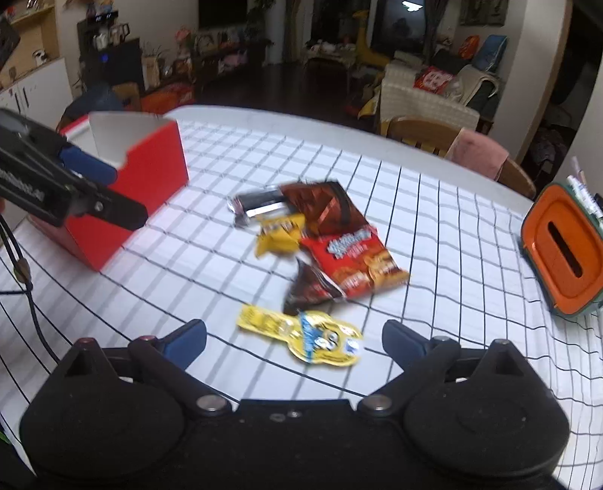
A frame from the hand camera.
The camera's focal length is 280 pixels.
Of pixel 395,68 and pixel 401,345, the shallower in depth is pixel 401,345.
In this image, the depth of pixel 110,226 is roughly 28.8 cm.
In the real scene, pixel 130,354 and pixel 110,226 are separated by 28.4 cm, point to point.
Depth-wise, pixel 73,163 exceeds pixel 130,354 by 8.7 cm.
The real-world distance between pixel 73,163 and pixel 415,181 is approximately 48.6 cm.
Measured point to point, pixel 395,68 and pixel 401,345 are 273.8 cm apart.
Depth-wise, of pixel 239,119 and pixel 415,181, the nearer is pixel 415,181.
